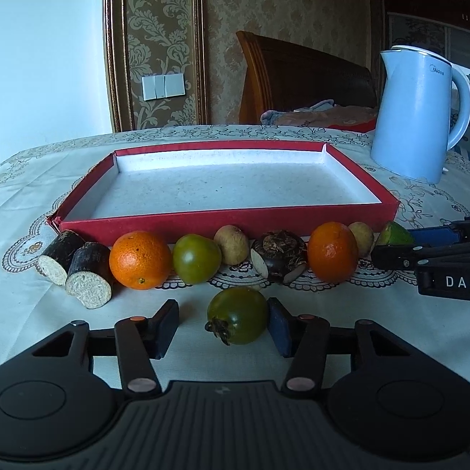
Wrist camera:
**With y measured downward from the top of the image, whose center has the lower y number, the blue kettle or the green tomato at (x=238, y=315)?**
The blue kettle

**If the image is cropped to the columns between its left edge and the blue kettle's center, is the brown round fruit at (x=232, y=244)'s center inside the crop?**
Yes

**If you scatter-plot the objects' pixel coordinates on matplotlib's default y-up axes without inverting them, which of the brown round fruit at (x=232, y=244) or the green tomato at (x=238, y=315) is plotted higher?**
The green tomato

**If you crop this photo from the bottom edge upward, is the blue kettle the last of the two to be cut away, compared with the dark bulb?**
Yes

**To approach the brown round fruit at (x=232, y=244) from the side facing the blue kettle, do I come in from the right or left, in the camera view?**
Right

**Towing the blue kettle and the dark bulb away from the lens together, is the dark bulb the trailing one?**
Yes

